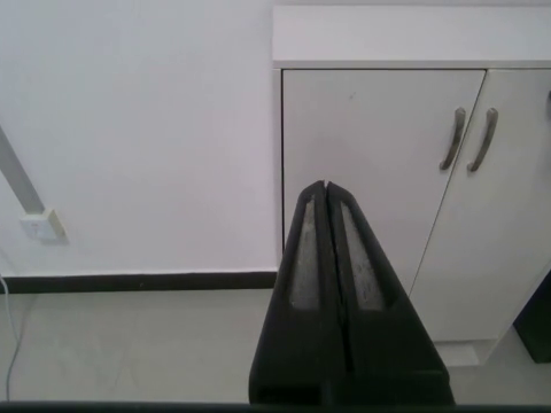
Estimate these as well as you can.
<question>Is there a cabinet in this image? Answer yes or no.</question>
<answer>Yes.</answer>
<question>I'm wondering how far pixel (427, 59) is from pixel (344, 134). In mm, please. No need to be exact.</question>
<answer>That's roughly 119 mm.</answer>
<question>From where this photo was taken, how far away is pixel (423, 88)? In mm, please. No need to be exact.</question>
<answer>Looks like 416 mm.</answer>
